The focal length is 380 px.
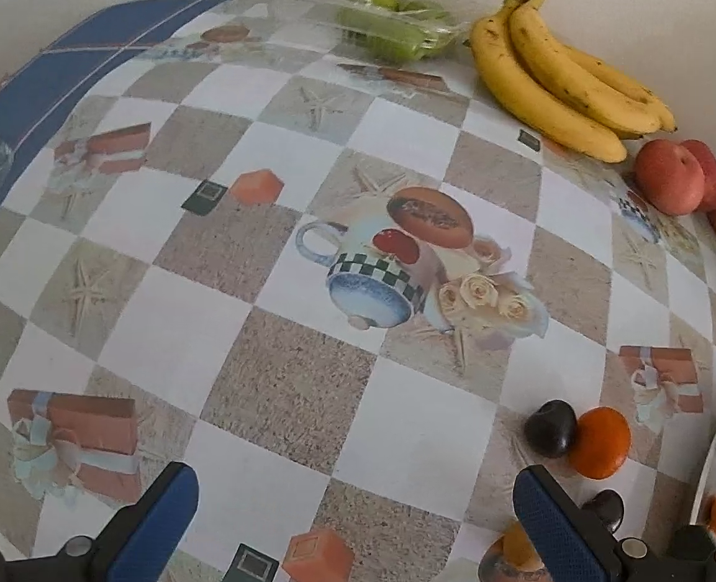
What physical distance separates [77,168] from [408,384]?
0.27 meters

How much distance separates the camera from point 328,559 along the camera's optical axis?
0.442ft

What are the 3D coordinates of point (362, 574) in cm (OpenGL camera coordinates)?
(0.3, -12.2, -13.3)

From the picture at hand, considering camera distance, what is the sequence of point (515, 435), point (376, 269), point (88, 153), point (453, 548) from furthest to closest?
point (88, 153)
point (376, 269)
point (515, 435)
point (453, 548)

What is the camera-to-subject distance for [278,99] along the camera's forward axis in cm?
25.1

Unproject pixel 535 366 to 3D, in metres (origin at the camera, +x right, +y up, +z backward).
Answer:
(0.096, -0.038, -0.187)

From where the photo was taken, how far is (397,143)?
0.24m

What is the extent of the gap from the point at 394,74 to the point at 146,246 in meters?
0.24

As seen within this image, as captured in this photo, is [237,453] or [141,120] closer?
[237,453]

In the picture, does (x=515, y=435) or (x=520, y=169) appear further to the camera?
(x=520, y=169)

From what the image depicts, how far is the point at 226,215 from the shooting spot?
0.21m

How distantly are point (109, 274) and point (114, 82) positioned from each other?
209mm

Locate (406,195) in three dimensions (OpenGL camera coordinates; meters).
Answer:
(0.029, 0.058, -0.225)

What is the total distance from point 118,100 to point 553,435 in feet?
1.25

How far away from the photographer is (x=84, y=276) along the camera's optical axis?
0.18 metres

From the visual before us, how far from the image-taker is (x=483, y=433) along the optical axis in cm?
16.9

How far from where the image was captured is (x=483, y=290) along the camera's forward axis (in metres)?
0.20

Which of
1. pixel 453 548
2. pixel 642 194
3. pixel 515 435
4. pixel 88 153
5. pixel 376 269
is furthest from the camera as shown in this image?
pixel 642 194

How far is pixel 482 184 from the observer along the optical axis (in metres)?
0.24

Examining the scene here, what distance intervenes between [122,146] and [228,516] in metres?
0.25

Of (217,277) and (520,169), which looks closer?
(217,277)

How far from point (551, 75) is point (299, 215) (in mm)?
235

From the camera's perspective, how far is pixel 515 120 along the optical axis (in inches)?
11.11
